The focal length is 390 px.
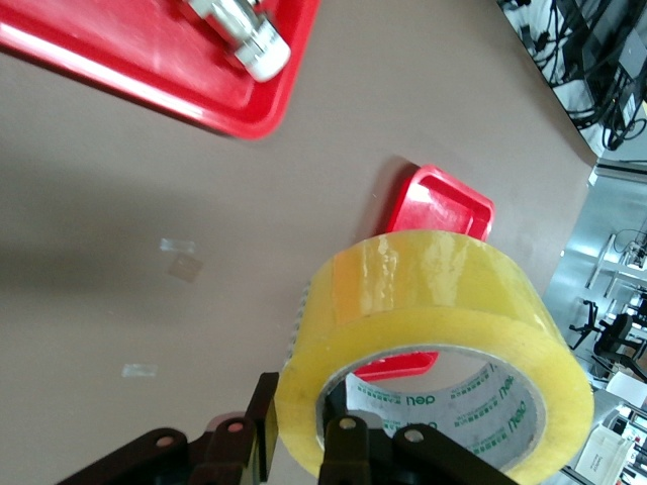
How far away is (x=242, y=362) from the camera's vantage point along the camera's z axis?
1.558 ft

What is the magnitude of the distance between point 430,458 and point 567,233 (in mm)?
1210

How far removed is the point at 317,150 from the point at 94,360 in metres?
0.31

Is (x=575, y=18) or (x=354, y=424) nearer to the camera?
(x=354, y=424)

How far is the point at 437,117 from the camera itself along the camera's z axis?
0.56 meters

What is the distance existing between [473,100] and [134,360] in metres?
0.58

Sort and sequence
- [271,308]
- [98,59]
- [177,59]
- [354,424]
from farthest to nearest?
[271,308], [177,59], [98,59], [354,424]

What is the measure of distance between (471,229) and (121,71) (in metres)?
0.61

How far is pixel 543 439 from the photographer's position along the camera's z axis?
131 millimetres

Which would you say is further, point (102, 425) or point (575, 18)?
point (575, 18)

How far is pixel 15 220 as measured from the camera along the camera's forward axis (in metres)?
0.29

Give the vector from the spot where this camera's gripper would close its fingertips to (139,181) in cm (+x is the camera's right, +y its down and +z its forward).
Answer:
(-15.0, -11.8, 17.0)

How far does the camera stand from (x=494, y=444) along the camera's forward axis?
0.15m

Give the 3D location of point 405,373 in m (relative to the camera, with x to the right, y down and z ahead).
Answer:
(0.151, 0.241, 0.744)

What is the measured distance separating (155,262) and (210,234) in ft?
0.19

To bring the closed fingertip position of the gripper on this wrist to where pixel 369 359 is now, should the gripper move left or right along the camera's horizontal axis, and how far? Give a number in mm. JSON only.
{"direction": "right", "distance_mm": 24}

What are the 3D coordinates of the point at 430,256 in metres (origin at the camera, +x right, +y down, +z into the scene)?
(0.035, 0.003, 0.132)

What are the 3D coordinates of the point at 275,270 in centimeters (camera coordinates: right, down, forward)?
(-6.0, 2.8, 46.3)

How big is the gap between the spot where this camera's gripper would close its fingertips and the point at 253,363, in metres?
0.34

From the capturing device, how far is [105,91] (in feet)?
0.98

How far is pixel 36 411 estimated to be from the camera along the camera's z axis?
341 mm

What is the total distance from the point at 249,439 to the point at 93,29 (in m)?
0.31

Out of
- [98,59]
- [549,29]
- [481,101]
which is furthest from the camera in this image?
[549,29]

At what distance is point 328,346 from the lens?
0.391ft

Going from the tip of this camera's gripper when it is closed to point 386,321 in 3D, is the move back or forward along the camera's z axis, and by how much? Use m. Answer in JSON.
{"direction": "back", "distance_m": 0.051}

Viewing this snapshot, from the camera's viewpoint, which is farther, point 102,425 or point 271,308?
point 271,308

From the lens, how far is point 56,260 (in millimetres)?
312
